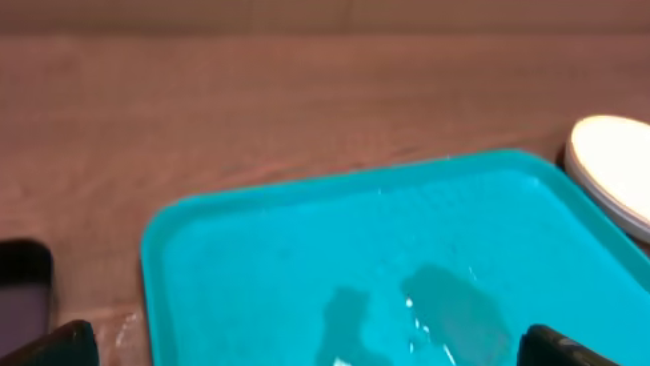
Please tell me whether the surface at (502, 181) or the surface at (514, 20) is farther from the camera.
The surface at (514, 20)
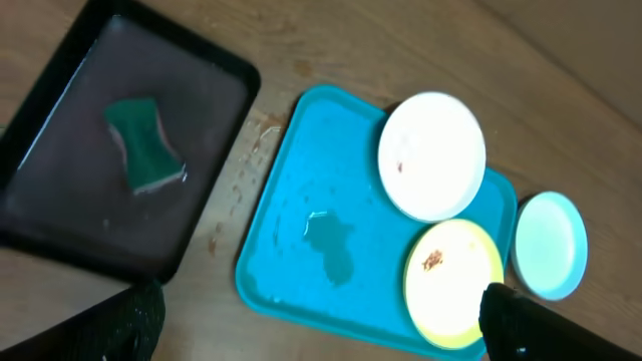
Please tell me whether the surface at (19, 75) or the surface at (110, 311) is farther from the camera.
The surface at (19, 75)
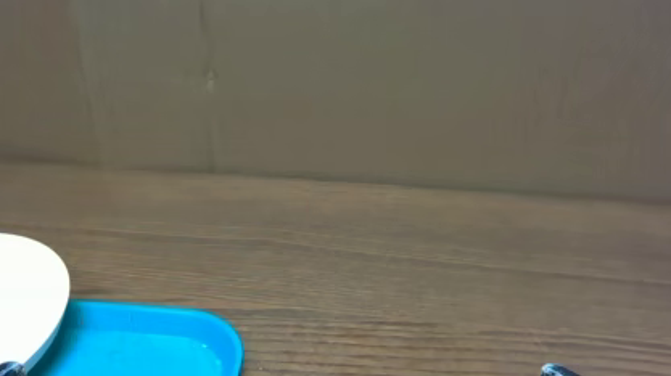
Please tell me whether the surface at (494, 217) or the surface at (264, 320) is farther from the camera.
The surface at (494, 217)
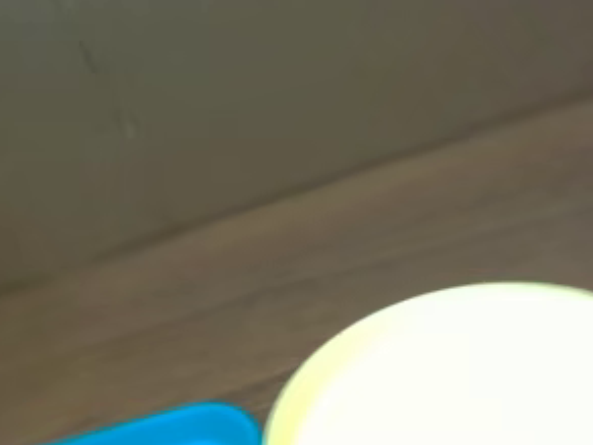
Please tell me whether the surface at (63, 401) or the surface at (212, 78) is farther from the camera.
The surface at (212, 78)
